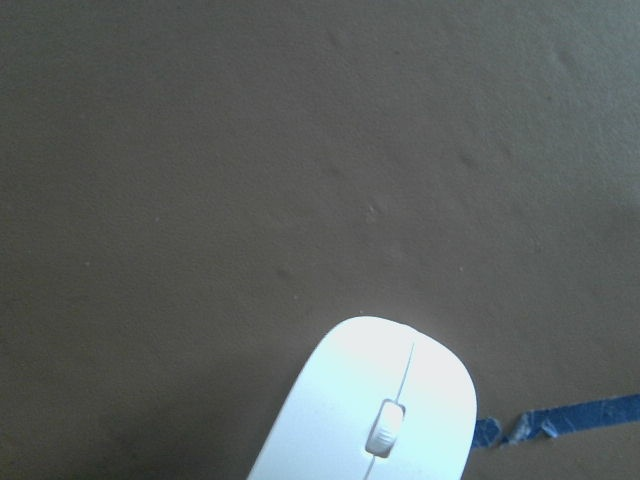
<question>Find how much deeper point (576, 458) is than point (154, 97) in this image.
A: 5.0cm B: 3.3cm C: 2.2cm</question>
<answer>C</answer>
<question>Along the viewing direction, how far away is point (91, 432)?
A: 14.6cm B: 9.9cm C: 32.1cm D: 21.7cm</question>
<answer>A</answer>
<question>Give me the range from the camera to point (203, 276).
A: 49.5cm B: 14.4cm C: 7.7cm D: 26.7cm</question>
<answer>B</answer>
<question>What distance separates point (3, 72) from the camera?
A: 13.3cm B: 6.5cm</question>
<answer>A</answer>
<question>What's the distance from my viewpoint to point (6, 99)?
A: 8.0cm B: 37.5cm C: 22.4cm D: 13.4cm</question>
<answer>D</answer>
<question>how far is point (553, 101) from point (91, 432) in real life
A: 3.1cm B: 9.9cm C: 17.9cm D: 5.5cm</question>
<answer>C</answer>
